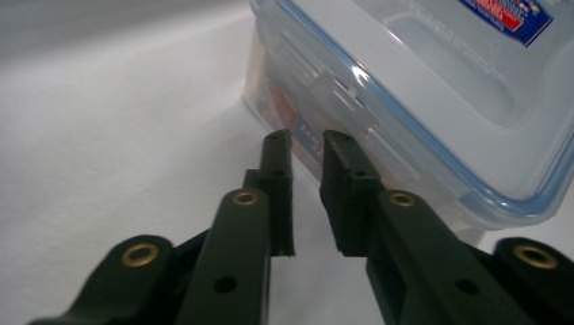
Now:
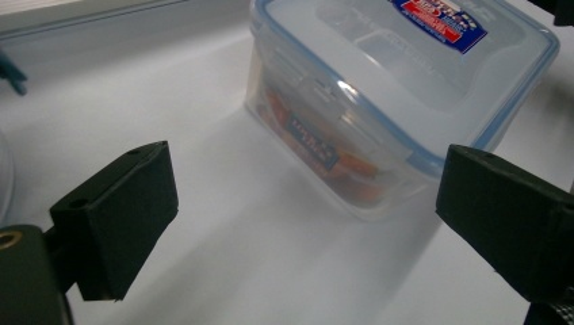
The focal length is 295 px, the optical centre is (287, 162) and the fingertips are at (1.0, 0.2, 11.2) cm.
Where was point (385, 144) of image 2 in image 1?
[429, 172]
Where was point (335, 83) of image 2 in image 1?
[361, 83]
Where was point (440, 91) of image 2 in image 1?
[500, 99]
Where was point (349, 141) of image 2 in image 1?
[378, 163]
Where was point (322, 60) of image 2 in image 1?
[345, 50]
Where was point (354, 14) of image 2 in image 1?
out of view
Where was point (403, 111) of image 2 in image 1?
[452, 125]
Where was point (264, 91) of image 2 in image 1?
[267, 85]
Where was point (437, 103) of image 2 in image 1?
[497, 116]
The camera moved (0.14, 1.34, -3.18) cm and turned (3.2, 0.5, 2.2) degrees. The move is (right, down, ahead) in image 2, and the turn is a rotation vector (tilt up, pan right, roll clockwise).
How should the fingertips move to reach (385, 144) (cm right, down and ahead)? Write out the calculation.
In image 1: (429, 172)
Lens distortion: small
Corrected for the turn = (429, 172) rotated by (-3.2, -0.5, -2.2) degrees = (427, 183)
Disparity in x = 427 - 385 = 42 px
Pixels from centre = 427 - 287 = 140 px
Depth = (focal length * move right - pixels from centre * move ahead) / disparity = (295 * 0.14 - 140 * (-3.18)) / 42 = (41.3 - (-445.2)) / 42 = 486.5 / 42 = 11.6 cm
Right of the camera = (x - centre x) * depth / focal length = (385 - 287) * 11.6 / 295 = 3.9 cm
Down from the camera = (y - centre y) * depth / focal length = (144 - 162) * 11.6 / 295 = -0.7 cm
Offset = (right, down, depth) - fingertips = (3.9, -0.7, 11.6) - (1.0, 0.2, 11.2) = (2.9, -0.9, 0.4) cm
Between the fingers? maybe
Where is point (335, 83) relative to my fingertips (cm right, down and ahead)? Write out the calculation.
In image 1: (361, 83)
Lens distortion: small
Corrected for the turn = (361, 83) rotated by (-3.2, -0.5, -2.2) degrees = (355, 98)
Disparity in x = 355 - 335 = 20 px
Pixels from centre = 355 - 287 = 68 px
Depth = (focal length * move right - pixels from centre * move ahead) / disparity = (295 * 0.14 - 68 * (-3.18)) / 20 = (41.3 - (-216.24)) / 20 = 257.54 / 20 = 12.9 cm
Right of the camera = (x - centre x) * depth / focal length = (335 - 287) * 12.9 / 295 = 2.1 cm
Down from the camera = (y - centre y) * depth / focal length = (83 - 162) * 12.9 / 295 = -3.5 cm
Offset = (right, down, depth) - fingertips = (2.1, -3.5, 12.9) - (1.0, 0.2, 11.2) = (1.1, -3.7, 1.7) cm
Between the fingers? no
